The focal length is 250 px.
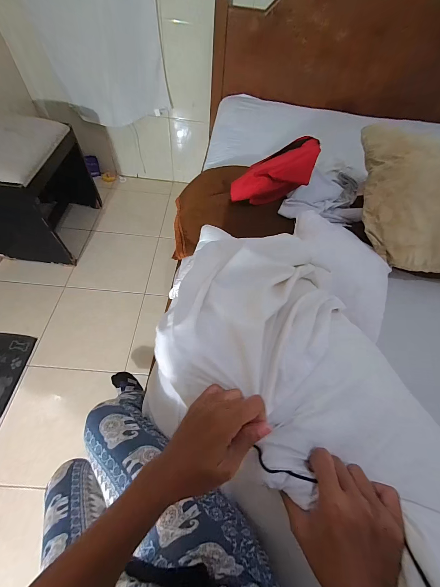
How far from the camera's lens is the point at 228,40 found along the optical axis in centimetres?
115.2

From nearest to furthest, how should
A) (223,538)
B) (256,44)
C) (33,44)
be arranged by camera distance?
(223,538) → (256,44) → (33,44)

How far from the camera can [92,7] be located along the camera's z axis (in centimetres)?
113.0

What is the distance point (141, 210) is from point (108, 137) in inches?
19.63

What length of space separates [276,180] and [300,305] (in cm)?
51.9

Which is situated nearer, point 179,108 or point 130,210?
point 179,108

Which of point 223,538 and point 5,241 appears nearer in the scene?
point 223,538

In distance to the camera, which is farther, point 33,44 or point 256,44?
point 33,44

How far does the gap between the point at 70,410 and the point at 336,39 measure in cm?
194.8

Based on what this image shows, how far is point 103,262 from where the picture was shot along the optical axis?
4.629 feet

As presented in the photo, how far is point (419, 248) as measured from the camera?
0.633 meters

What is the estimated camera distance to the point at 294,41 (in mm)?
1140

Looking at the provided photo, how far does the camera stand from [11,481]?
907 mm

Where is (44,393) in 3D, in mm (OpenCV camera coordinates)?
(-729, 417, 1052)

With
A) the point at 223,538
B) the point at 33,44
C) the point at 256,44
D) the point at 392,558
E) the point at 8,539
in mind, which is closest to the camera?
the point at 392,558

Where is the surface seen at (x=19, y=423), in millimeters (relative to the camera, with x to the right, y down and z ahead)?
(-782, 505, 986)

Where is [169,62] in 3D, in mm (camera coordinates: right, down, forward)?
(-253, -1159, 1272)

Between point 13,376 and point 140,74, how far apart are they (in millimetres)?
1584

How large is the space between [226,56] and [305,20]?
0.356 meters

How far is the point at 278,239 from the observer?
0.460m

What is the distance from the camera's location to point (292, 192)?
81.5cm

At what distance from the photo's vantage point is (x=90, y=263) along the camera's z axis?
140.2 cm

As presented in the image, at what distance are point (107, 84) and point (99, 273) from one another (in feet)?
3.342
